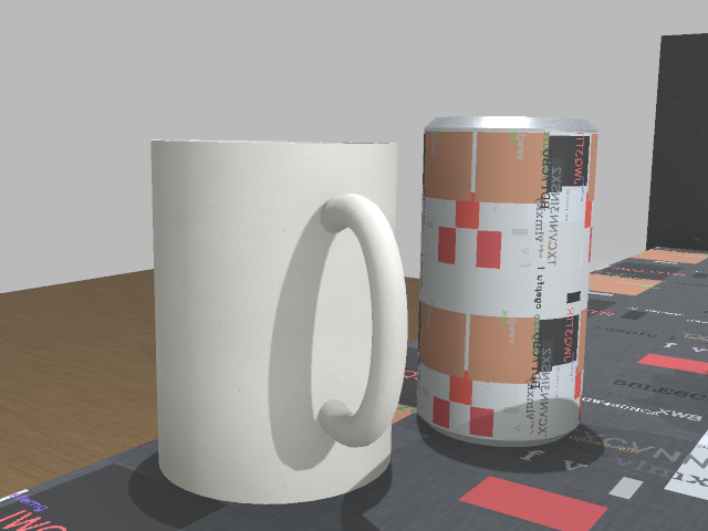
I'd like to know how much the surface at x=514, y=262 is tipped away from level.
roughly 90°

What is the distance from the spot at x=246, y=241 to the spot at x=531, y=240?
roughly 10.6 centimeters

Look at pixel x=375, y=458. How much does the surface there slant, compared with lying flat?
roughly 90°

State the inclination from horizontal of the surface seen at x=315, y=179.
roughly 90°

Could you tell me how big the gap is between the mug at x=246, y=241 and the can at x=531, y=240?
roughly 2.0 centimeters

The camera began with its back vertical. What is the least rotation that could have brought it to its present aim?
roughly 9°

